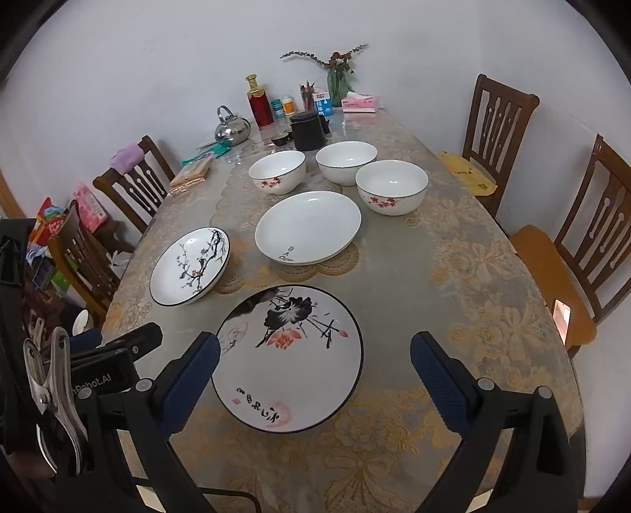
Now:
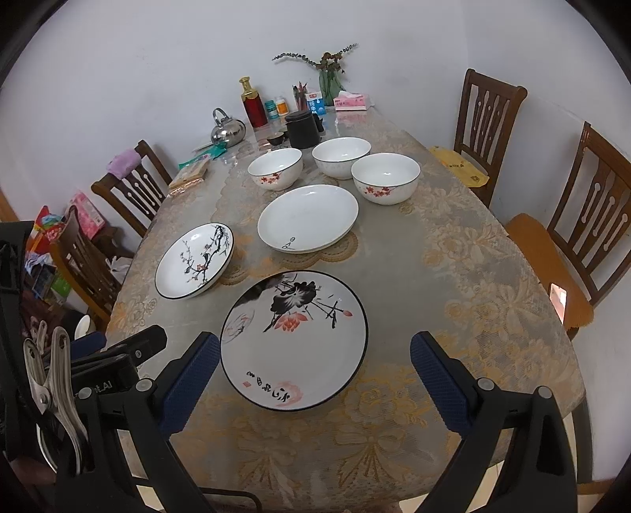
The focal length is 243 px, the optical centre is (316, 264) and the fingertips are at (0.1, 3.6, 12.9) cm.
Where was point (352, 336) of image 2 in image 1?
[346, 358]
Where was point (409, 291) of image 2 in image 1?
[410, 312]
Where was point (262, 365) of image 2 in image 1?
[253, 382]
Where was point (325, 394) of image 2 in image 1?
[317, 418]
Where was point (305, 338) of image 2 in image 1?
[298, 357]
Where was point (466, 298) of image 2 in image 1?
[470, 321]
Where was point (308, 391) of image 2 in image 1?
[299, 413]
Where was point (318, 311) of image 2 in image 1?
[313, 329]
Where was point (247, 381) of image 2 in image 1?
[236, 397]
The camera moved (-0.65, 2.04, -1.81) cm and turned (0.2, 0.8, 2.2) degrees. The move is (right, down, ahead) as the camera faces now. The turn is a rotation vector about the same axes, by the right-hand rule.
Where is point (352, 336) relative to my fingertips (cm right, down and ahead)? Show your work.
Same point in image 1: (346, 358)
Lens distortion: too large to triangulate
Estimated depth ≈ 27.0 cm
Right of the camera ≈ 4.1 cm
Down from the camera ≈ 8.2 cm
Offset = (right, down, depth) - fingertips = (4.1, 8.2, 27.0) - (0.1, 3.6, 12.9) = (4.0, 4.6, 14.1) cm
Between the fingers? no
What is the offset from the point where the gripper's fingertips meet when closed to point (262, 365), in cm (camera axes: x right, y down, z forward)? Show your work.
Same point in image 1: (253, 382)
Lens distortion: too large to triangulate
Estimated depth ≈ 27.2 cm
Right of the camera ≈ -6.5 cm
Down from the camera ≈ 12.2 cm
Offset = (right, down, depth) - fingertips = (-6.5, 12.2, 27.2) - (0.1, 3.6, 12.9) = (-6.6, 8.6, 14.3) cm
Between the fingers? no
